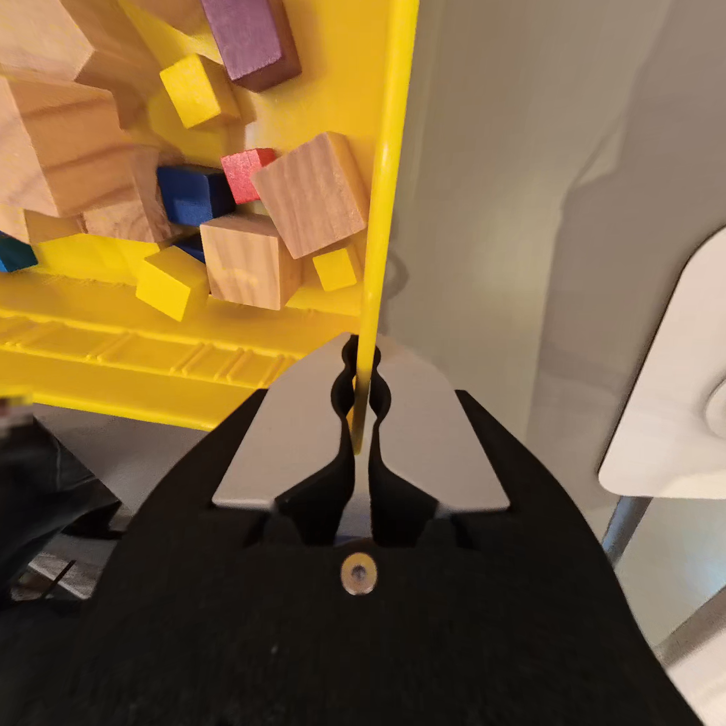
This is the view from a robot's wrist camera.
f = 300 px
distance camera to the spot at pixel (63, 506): 44.0 centimeters
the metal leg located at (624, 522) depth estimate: 29.1 centimeters
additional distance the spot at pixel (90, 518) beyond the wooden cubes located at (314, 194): 38.2 centimeters
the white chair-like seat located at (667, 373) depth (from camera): 19.5 centimeters
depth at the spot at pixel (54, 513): 43.1 centimeters
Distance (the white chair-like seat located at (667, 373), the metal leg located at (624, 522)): 18.3 centimeters
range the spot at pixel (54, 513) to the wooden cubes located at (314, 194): 58.7 centimeters
